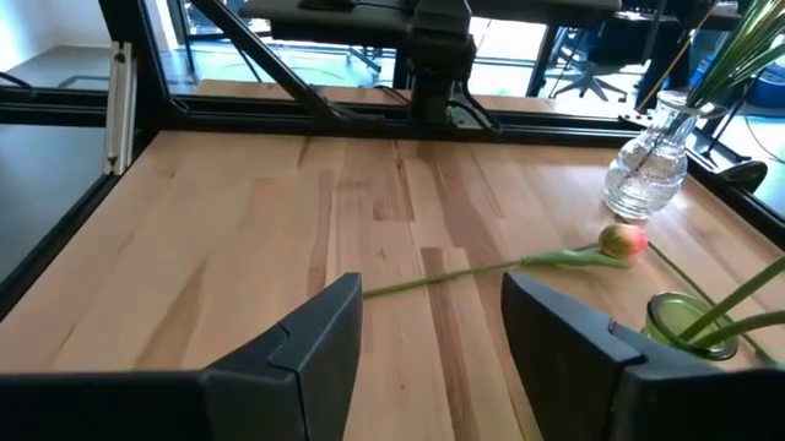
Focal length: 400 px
From the camera's view, if the gripper moved a little leftward, would the space between it and the green vase get smaller or larger?
Larger

Does the blossom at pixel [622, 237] come before or after the image centre in a left-to-right scan?
After

Is `depth(the green vase) - depth(the blossom)` positive or negative?
Negative

If the image is revealed gradually from the bottom up, which of the blossom or the green vase appears first?
The green vase

Comparing closeness to the camera, which of these claims is a mistake: the green vase is nearer or the blossom is nearer?
The blossom is nearer

